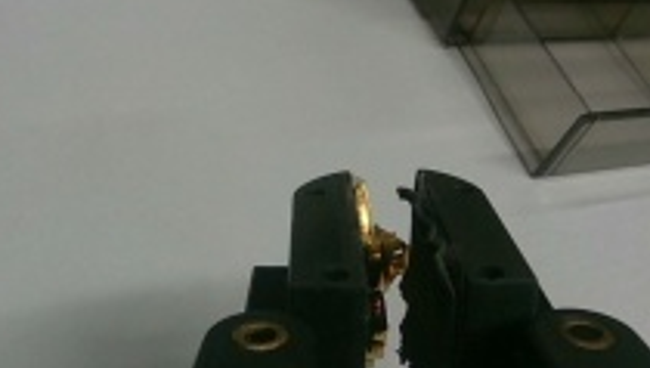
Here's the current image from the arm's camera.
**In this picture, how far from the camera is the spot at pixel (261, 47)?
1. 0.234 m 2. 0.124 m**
1

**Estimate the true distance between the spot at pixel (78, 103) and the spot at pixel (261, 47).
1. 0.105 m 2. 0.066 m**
2

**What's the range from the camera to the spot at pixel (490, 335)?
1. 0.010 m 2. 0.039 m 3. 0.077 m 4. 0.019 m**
3

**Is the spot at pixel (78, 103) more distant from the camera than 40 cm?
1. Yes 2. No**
2

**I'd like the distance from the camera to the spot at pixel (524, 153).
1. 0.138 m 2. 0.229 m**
2

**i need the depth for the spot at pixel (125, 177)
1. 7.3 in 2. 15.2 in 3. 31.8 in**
1

